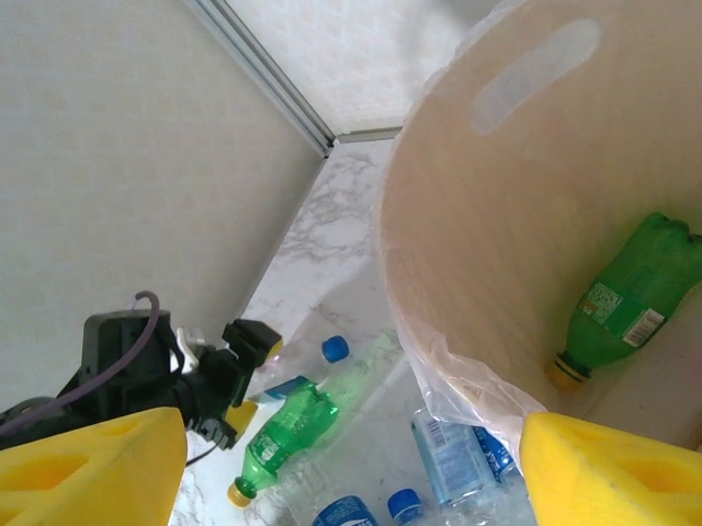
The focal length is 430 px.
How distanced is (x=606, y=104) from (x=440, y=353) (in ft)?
0.744

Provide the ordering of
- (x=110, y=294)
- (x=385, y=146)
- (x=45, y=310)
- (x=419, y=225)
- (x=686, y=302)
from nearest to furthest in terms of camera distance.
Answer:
1. (x=419, y=225)
2. (x=686, y=302)
3. (x=45, y=310)
4. (x=110, y=294)
5. (x=385, y=146)

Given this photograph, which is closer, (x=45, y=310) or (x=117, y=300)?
(x=45, y=310)

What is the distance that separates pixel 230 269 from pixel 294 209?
17.1 centimetres

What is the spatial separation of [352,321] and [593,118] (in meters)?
0.385

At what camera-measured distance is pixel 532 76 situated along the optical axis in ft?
0.849

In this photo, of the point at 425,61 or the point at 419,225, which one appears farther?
the point at 425,61

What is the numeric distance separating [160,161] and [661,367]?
0.682 metres

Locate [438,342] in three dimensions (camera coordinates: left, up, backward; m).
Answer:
(-0.032, -0.027, -0.156)

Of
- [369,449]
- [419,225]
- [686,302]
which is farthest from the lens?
[369,449]

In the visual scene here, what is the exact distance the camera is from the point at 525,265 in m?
0.334

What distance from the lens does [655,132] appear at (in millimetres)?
289

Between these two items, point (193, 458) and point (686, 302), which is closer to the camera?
point (686, 302)

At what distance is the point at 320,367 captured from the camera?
1.900 ft

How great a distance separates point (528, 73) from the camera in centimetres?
25.7

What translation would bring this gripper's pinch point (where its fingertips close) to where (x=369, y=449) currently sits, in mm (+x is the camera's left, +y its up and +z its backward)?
(-20, -169, -387)

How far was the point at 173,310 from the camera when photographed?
714mm

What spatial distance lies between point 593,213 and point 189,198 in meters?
0.596

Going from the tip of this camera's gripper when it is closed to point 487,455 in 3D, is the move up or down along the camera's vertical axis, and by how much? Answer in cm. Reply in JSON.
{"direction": "down", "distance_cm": 12.6}

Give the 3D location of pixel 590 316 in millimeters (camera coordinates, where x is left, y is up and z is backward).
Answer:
(-197, -41, -353)

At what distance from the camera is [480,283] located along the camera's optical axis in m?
0.290

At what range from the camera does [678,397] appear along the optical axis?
0.328 metres

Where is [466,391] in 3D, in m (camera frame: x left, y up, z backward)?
(-0.038, -0.041, -0.140)

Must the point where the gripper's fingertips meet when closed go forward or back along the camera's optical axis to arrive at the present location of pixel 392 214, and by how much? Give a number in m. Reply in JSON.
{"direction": "forward", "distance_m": 0.124}

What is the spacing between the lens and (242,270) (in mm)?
804

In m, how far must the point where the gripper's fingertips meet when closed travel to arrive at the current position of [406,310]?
0.087

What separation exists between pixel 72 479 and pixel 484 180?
26.3cm
